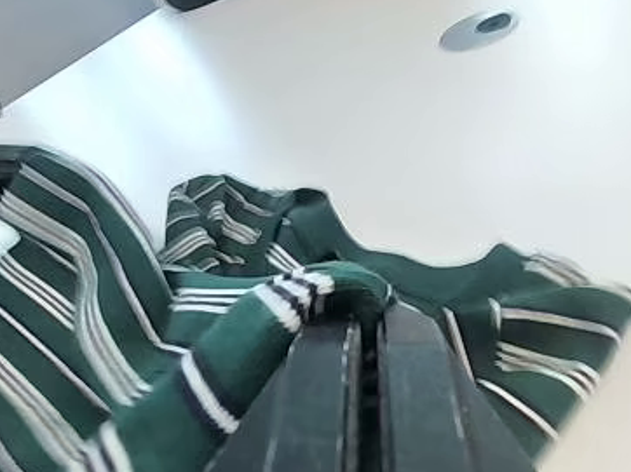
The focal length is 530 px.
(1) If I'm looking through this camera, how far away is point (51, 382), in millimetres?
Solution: 252
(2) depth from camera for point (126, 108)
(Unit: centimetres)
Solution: 63.1
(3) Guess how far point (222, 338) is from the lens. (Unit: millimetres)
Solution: 93
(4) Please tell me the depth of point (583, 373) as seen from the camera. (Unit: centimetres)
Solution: 16.2
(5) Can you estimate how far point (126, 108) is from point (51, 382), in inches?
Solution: 17.4
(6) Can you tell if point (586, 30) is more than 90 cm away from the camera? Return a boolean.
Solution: False
